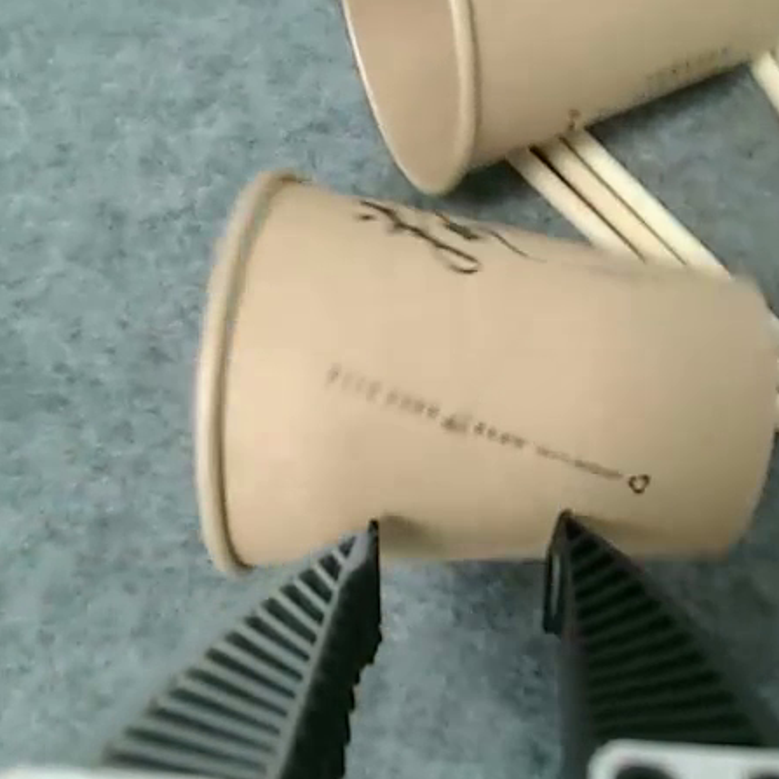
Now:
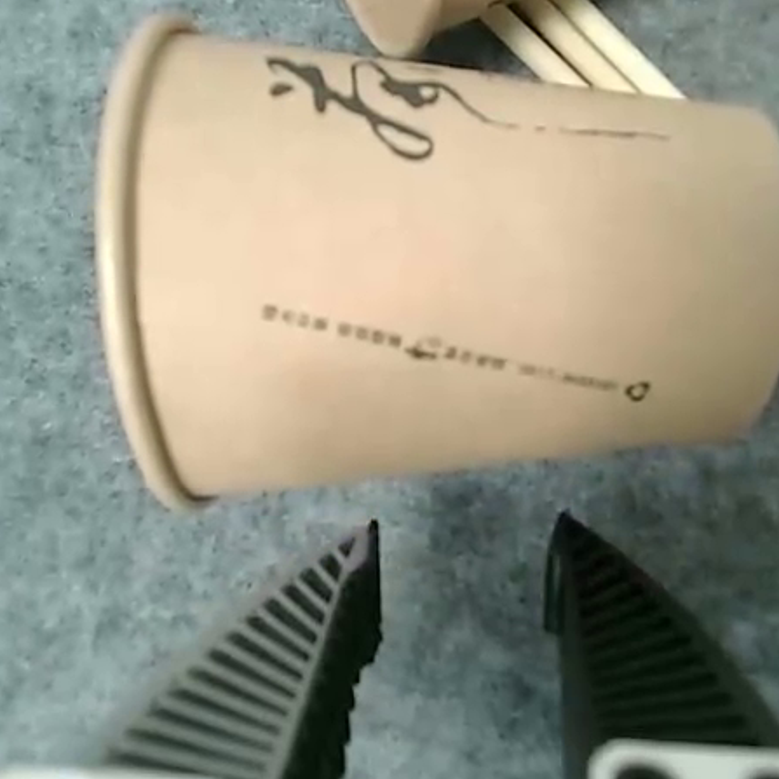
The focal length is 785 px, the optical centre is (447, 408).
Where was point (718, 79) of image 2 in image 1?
[709, 206]
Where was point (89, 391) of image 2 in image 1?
[149, 477]
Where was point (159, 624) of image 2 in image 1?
hidden
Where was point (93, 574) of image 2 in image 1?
[147, 644]
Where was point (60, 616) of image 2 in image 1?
[117, 682]
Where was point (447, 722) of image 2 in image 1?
out of view
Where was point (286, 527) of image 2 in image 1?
hidden
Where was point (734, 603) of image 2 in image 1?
hidden
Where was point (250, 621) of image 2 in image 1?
on the gripper
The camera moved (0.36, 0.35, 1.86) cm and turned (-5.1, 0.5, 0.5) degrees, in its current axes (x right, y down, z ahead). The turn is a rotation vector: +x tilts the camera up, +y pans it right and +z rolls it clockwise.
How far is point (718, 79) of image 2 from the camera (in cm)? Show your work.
In image 1: (709, 206)
Lens distortion: small
Without the rotation = (709, 206) rotated by (5.1, -0.5, -0.5) degrees = (706, 128)
Shift in y = 128 − 79 = 49 px
Pixels from centre = 128 − 408 = -280 px
Depth = (focal length × move down − pixels from centre × move ahead) / shift = (785 × 0.35 − (-280) × 1.86) / 49 = (274.75 − (-520.8)) / 49 = 795.55 / 49 = 16.2 cm
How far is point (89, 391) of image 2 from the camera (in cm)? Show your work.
In image 1: (149, 477)
Lens distortion: small
Without the rotation = (149, 477) rotated by (5.1, -0.5, -0.5) degrees = (143, 410)
Shift in x = 143 − 89 = 54 px
Pixels from centre = 143 − 447 = -304 px
Depth = (focal length × move right − pixels from centre × move ahead) / shift = (785 × 0.36 − (-304) × 1.86) / 54 = (282.6 − (-565.44)) / 54 = 848.04 / 54 = 15.7 cm
